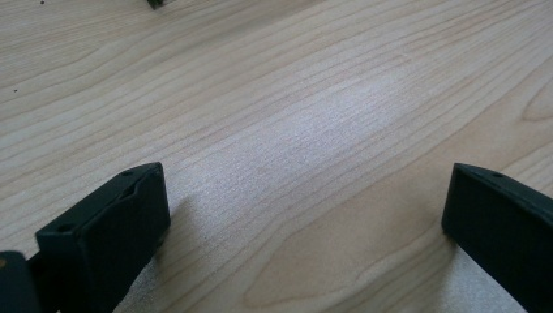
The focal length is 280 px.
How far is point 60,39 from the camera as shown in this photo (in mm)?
135

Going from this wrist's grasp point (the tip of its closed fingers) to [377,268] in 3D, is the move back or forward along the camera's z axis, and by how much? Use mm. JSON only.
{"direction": "back", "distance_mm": 21}

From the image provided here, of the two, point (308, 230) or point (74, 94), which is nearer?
point (308, 230)

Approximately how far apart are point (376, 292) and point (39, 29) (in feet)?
0.617

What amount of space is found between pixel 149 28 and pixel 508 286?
167 mm

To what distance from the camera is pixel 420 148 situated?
0.111 m

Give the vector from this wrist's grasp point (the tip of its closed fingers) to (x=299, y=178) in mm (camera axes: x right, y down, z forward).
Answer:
(-2, 2, -7)

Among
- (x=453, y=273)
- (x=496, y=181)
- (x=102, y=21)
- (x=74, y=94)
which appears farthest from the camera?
(x=102, y=21)

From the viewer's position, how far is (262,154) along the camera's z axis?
0.109 m

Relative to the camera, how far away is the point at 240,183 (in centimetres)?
10.4

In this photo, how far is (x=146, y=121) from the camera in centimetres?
11.5

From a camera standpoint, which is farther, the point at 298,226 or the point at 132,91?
the point at 132,91

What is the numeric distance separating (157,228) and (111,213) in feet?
0.070

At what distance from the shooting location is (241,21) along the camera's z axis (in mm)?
141

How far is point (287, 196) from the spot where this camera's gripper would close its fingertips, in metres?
0.015

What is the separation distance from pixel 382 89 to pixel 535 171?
65 mm

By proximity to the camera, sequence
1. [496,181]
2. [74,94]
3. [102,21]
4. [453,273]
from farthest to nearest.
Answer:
[102,21], [74,94], [453,273], [496,181]

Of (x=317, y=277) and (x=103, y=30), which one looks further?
(x=103, y=30)

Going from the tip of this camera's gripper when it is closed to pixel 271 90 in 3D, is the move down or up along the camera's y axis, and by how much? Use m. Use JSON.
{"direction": "up", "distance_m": 0.035}

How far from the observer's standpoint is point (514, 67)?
13.0cm

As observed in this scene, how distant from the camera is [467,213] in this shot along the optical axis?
7.7 centimetres

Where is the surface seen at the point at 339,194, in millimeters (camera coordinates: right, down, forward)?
(23, 14, 102)

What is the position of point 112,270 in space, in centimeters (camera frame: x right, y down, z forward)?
(-3.6, 2.6, 6.2)

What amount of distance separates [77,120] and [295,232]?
99 mm

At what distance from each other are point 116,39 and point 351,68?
0.369 feet

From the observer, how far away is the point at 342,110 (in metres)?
0.118

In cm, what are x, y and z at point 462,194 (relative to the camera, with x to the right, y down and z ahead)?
(5.2, 1.1, 7.8)
